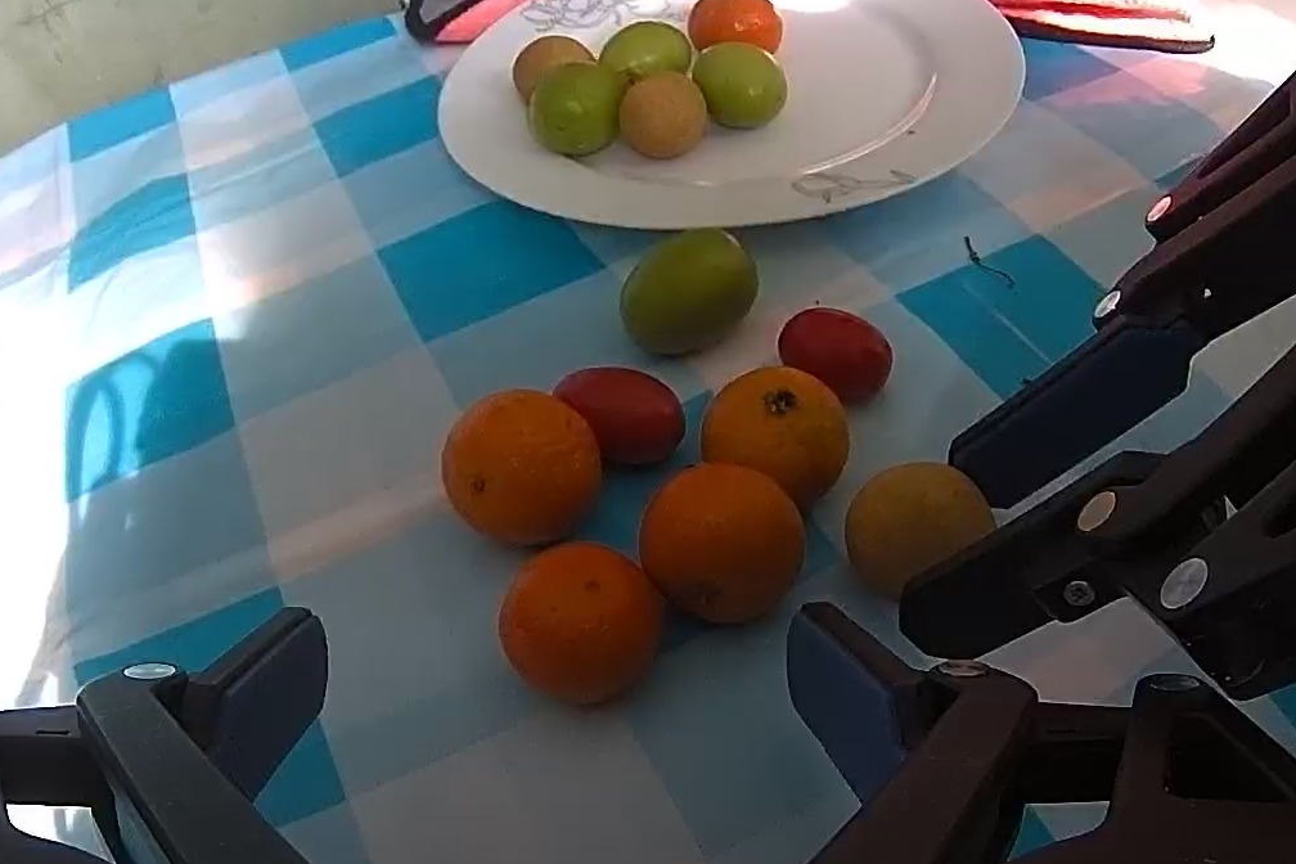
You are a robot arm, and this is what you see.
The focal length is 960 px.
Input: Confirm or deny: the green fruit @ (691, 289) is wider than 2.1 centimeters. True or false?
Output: true
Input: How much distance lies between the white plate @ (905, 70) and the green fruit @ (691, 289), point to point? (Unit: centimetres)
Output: approx. 14.6 centimeters
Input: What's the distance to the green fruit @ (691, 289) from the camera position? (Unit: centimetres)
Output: approx. 22.9 centimeters
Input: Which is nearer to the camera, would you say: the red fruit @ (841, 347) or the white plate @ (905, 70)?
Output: the red fruit
